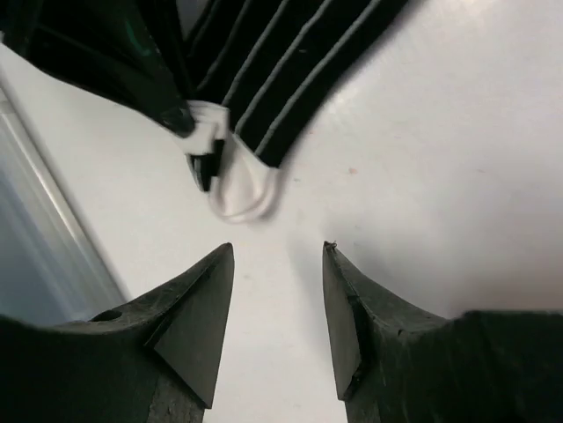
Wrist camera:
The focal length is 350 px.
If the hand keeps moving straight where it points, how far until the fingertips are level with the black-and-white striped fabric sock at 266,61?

Roughly 7.9 cm ahead of the tips.

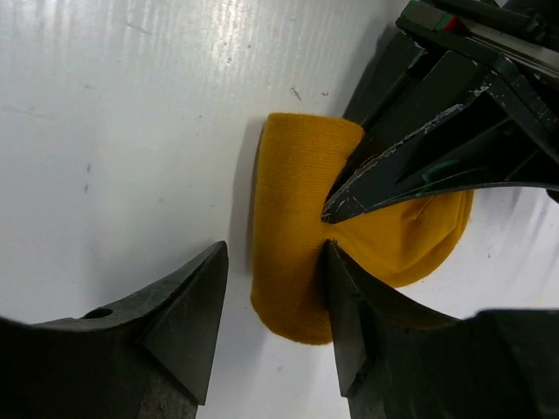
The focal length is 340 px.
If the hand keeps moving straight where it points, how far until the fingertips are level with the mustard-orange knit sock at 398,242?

Roughly 2.7 cm ahead of the tips.

